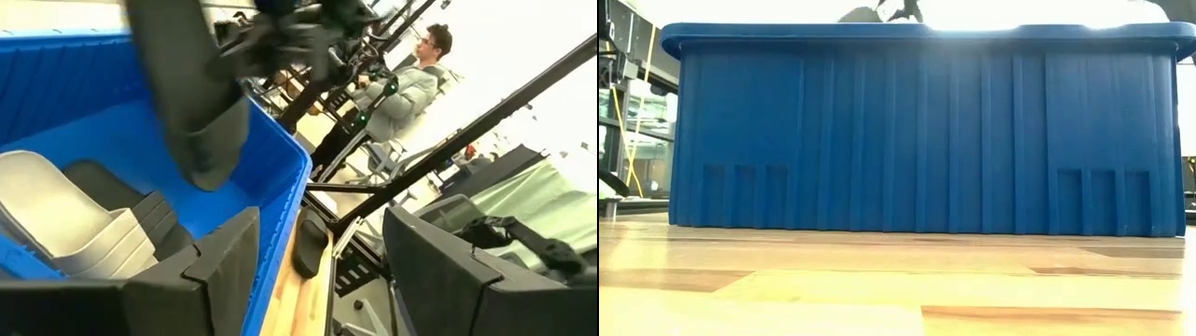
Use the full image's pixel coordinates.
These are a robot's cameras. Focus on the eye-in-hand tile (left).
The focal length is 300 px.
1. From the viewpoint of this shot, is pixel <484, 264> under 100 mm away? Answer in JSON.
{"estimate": true}
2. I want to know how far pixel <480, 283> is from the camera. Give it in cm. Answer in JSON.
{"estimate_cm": 5.9}
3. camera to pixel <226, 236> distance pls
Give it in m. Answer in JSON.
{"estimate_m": 0.080}
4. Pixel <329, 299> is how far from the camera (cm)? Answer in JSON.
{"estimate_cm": 79.8}
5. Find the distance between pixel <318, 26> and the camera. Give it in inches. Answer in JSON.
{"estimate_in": 13.8}
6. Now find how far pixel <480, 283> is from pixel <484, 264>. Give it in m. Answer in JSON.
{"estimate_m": 0.009}
